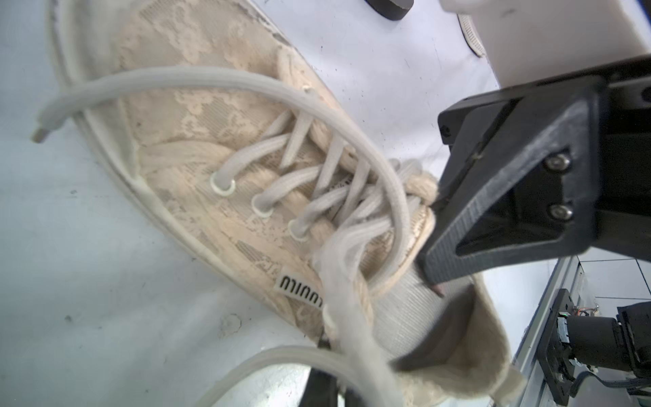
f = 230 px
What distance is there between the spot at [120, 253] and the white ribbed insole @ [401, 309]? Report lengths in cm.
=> about 12.2 centimeters
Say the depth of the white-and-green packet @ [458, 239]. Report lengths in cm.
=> not in the image
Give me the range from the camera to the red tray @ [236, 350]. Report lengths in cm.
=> not in the image
